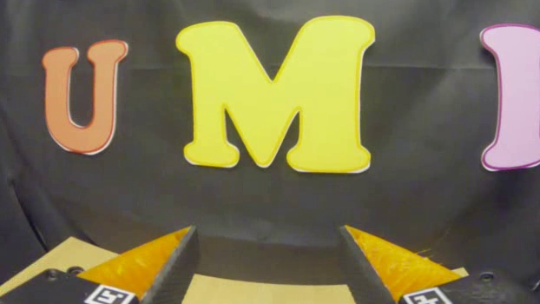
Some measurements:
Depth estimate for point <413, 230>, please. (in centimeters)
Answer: 47.7 cm
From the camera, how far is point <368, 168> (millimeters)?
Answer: 466 mm
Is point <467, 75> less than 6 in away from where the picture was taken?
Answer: no
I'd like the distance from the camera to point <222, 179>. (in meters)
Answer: 0.531 m
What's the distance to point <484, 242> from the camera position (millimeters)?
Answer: 457 mm
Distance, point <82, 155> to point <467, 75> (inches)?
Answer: 33.3 in
